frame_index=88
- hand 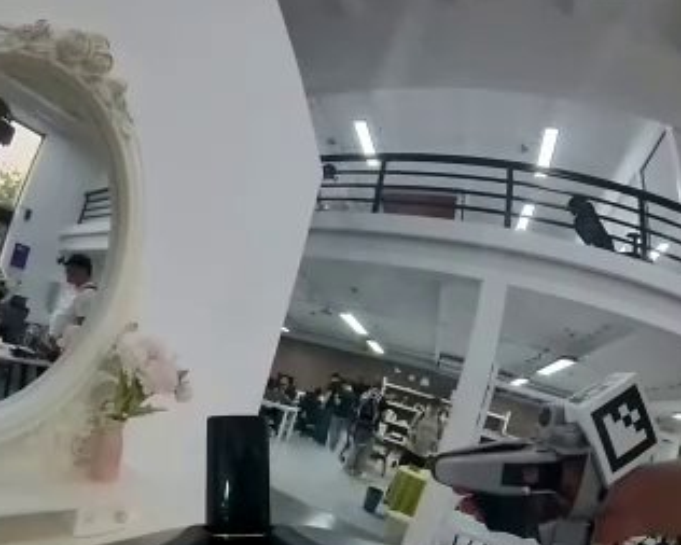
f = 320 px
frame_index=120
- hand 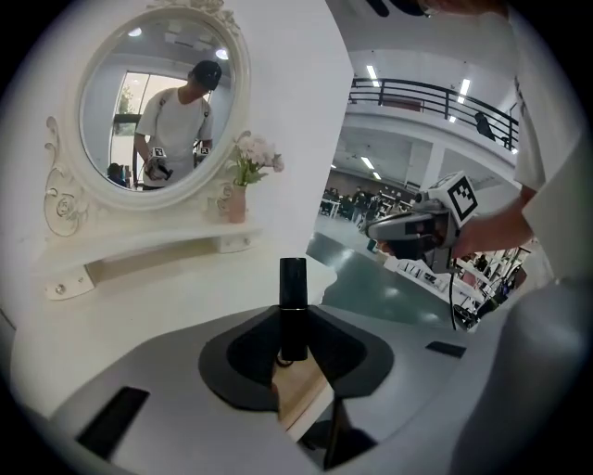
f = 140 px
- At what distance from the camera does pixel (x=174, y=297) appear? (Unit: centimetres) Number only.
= 24.7
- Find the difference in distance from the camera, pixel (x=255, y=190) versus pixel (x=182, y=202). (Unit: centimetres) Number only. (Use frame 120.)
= 20.8
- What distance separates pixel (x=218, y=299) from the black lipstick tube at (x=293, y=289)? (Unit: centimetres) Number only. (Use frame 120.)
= 28.4
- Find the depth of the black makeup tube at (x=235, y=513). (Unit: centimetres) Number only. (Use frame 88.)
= 7.9
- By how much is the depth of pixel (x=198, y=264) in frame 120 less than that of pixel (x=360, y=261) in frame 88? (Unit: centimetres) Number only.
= 329.9
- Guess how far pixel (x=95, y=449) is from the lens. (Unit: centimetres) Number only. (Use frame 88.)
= 41.5
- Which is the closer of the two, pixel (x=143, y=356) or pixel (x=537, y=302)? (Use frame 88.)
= pixel (x=143, y=356)
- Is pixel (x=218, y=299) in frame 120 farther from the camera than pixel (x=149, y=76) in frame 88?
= No
